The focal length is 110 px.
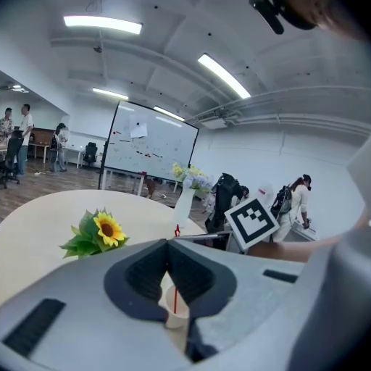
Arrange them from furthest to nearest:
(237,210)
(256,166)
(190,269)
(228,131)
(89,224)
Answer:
1. (228,131)
2. (256,166)
3. (89,224)
4. (237,210)
5. (190,269)

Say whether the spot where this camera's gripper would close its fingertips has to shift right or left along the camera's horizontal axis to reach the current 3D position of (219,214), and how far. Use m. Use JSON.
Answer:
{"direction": "right", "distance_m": 0.442}

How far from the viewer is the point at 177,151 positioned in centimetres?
151.6

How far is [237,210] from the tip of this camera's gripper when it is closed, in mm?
109

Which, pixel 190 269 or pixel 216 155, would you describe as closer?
pixel 190 269

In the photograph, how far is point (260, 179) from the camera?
2542 millimetres

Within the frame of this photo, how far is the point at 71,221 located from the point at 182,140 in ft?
4.994

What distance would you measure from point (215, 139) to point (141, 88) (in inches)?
126.38

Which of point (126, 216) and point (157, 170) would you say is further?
point (157, 170)

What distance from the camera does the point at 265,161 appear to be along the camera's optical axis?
250.0 cm

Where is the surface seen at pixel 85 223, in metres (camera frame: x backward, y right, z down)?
(-0.203, -0.255, 0.099)

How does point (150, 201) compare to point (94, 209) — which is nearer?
point (94, 209)

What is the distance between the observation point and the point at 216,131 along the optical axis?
3.931 metres

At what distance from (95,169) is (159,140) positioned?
3819 mm

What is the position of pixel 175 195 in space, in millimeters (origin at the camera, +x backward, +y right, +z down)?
(-3672, -326, 358)

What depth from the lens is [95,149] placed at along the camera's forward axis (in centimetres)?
323.5

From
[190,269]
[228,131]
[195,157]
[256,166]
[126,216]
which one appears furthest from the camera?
[195,157]

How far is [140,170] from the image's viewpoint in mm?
1340

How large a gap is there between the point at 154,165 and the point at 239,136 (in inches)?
120.10

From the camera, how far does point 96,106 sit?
2794 millimetres

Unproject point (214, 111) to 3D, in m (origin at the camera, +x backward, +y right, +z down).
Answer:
(-2.973, 0.957, -2.255)

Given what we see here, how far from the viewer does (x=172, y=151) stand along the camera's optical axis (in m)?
1.480

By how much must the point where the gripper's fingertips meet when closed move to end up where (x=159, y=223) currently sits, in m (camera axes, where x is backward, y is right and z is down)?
(-0.460, -0.128, 0.158)

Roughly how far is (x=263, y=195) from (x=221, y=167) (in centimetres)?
157.6

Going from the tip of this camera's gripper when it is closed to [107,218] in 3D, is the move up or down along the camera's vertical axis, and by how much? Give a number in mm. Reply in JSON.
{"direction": "down", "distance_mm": 30}

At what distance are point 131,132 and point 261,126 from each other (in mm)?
3358

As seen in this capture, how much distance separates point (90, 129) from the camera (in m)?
2.941
